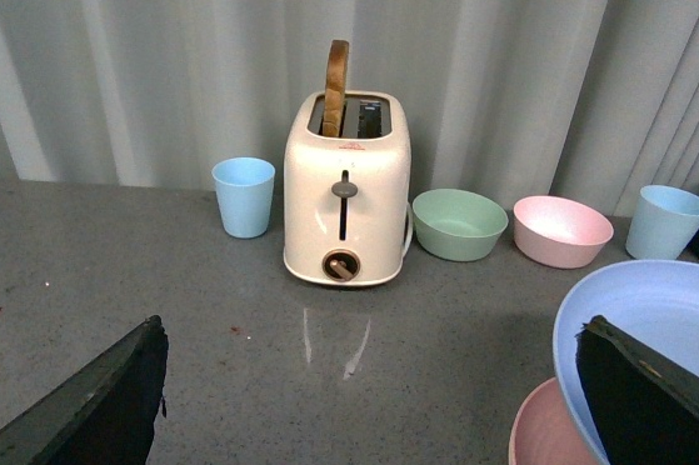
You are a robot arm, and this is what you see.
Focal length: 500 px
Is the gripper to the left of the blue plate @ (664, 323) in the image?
yes
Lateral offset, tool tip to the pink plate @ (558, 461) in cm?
right by 16.8
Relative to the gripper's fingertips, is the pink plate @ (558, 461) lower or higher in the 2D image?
lower
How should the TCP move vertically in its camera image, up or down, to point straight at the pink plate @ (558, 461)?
down
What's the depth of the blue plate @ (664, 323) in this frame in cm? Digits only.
35.2
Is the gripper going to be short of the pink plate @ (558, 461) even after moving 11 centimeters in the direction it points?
yes
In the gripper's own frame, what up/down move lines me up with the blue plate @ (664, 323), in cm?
down by 16.4
